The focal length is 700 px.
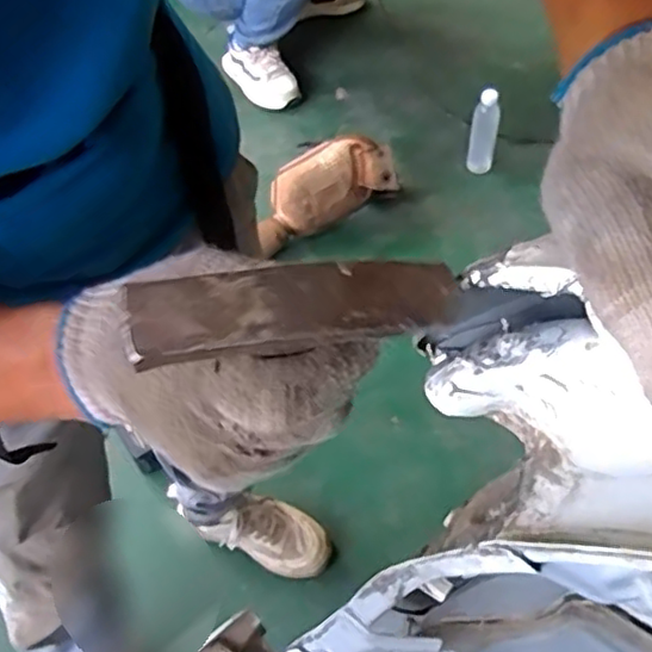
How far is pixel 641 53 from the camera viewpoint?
215 mm

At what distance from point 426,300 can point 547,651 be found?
0.54 meters

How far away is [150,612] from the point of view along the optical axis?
1066 mm

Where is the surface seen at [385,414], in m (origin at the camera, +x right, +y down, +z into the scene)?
(0.108, 0.160, 1.272)

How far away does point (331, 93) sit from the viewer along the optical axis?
1.89 metres

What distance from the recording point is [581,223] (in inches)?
7.28

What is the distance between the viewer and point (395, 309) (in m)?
0.20

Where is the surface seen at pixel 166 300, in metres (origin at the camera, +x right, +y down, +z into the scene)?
(-0.043, -0.007, 0.190)

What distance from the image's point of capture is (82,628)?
2.769ft

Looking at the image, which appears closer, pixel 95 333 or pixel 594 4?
pixel 594 4

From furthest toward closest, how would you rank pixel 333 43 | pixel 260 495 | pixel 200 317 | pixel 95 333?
1. pixel 333 43
2. pixel 260 495
3. pixel 95 333
4. pixel 200 317

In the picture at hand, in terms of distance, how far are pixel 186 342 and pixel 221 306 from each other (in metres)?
0.01

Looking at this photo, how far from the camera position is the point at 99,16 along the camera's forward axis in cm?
34.4

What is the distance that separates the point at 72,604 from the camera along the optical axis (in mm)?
843

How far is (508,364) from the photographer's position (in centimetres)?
22.8

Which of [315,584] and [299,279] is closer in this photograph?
[299,279]

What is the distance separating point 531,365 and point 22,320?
0.22 m

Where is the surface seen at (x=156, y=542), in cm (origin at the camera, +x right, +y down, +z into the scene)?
(-27.7, 35.6, 115.4)

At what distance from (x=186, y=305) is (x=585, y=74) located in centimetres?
14.8

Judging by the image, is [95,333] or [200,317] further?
[95,333]

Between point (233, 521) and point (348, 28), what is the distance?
1.52m

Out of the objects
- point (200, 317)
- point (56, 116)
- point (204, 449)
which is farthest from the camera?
point (56, 116)

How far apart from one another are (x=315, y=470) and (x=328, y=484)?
0.110 ft
